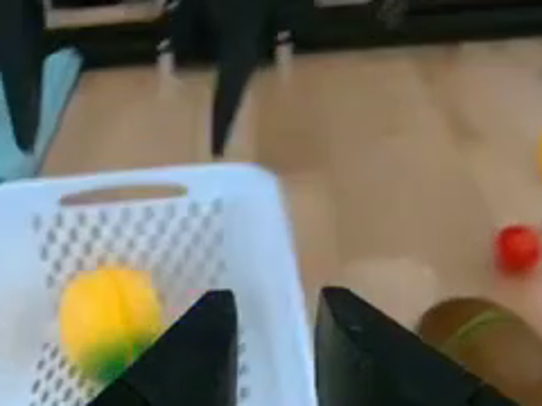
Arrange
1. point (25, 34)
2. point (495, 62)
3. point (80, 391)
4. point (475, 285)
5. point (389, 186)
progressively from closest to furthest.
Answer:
1. point (25, 34)
2. point (80, 391)
3. point (475, 285)
4. point (389, 186)
5. point (495, 62)

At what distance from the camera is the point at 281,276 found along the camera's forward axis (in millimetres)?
293

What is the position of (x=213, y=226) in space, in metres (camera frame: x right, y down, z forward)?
(-0.028, 0.011, 0.351)

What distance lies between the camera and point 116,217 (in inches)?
13.53

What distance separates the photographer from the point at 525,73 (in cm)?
60.5

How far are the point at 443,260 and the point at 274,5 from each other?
0.701 ft

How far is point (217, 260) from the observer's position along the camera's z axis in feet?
1.181

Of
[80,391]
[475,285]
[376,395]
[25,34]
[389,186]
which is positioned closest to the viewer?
[376,395]

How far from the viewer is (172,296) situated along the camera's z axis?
0.367 meters

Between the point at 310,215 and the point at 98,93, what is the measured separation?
10.05 inches

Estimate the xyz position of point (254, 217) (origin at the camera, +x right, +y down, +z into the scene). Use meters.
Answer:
(-0.009, 0.007, 0.341)

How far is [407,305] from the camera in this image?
38.1 cm

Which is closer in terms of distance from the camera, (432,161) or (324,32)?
(432,161)

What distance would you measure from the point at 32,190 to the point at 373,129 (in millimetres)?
278

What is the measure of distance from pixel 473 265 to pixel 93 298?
0.205 metres

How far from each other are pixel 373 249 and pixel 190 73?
0.285 metres

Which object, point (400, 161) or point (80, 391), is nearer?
point (80, 391)

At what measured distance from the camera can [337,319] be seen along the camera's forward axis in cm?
9.3

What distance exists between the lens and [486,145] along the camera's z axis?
512mm

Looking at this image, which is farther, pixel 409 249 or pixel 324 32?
pixel 324 32

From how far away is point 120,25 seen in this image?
2.321 feet

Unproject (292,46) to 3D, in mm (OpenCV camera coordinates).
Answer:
(18, -141, 658)

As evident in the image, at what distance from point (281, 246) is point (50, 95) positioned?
361mm
